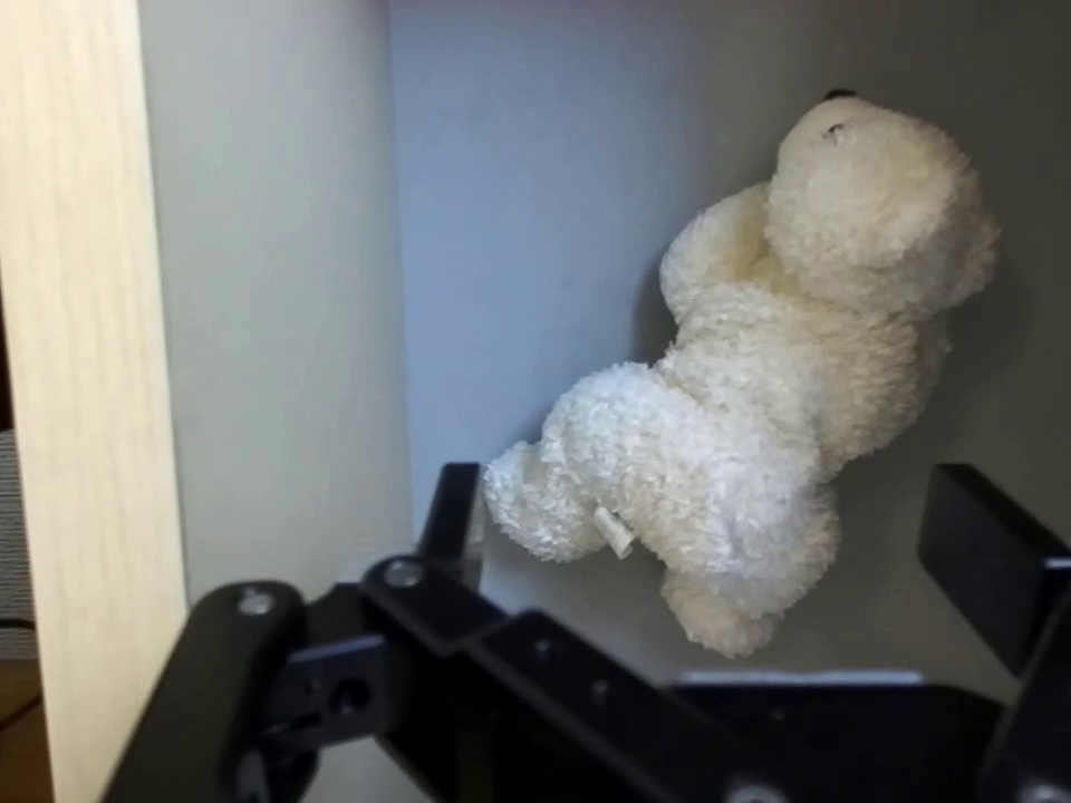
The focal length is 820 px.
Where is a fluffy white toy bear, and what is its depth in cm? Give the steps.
Location: (820, 269)
Endpoints: (639, 540), (956, 146)
Span in the image = √((956 − 639)² + (540 − 146)²) = 506 px
Physical span ≈ 14.6 cm
Distance from the camera = focal length × physical span ÷ span in the image = 820 × 14.6 ÷ 506 = 23.7 cm
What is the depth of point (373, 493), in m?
0.274
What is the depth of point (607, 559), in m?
0.329
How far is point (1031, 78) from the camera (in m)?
0.293
